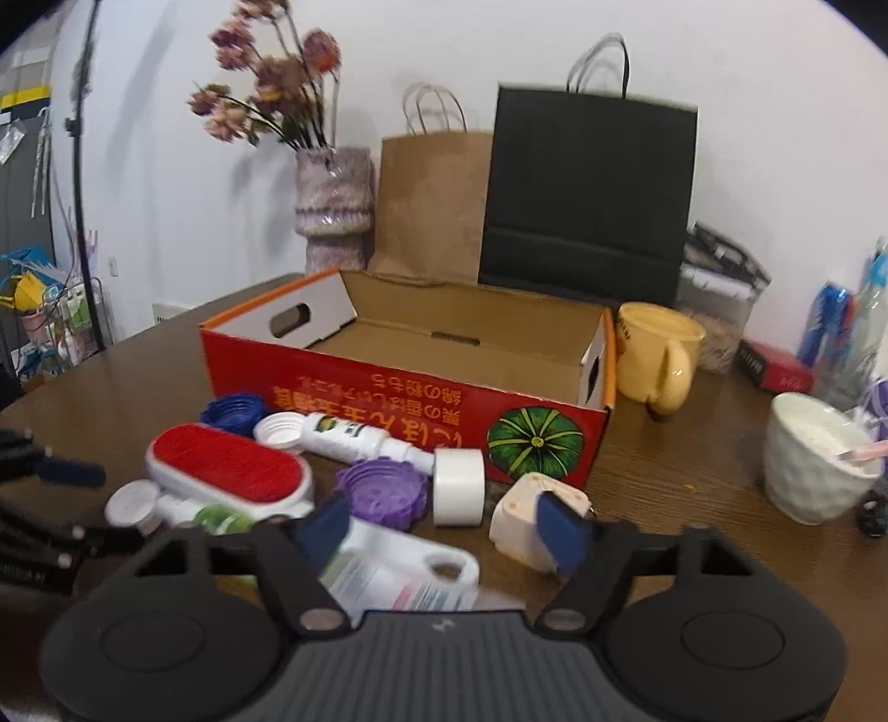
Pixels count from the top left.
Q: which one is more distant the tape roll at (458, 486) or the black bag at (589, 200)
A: black bag
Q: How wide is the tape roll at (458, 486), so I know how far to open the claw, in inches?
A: 1.1
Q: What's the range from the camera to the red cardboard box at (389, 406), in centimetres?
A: 27.1
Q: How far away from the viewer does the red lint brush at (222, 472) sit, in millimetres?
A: 219
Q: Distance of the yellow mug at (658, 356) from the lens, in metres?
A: 0.349
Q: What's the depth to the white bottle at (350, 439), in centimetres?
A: 26.3
